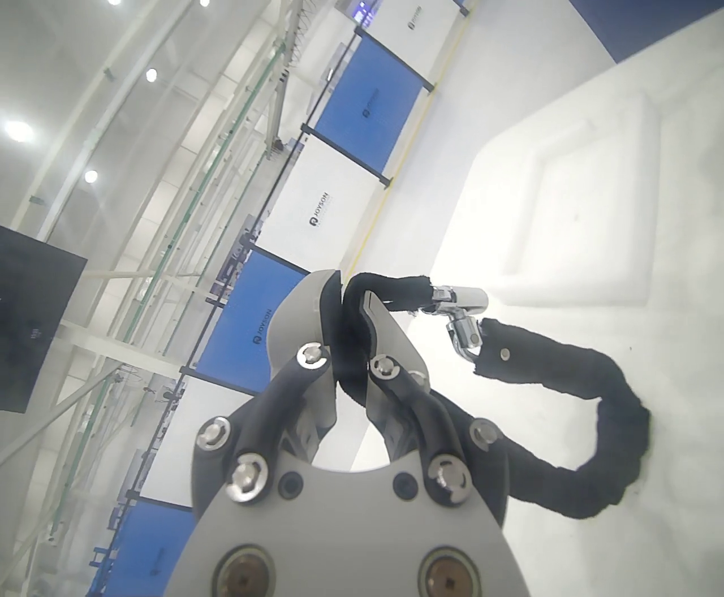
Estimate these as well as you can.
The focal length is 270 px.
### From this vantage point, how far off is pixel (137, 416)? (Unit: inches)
156 in

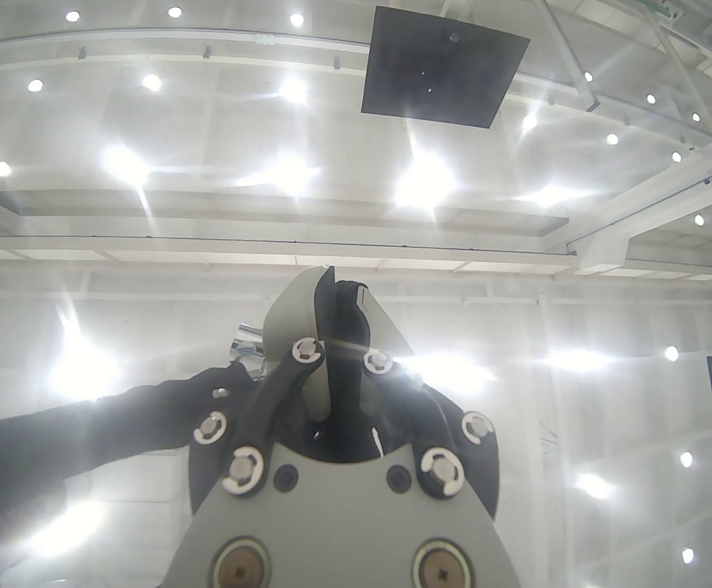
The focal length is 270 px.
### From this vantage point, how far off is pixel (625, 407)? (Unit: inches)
153 in

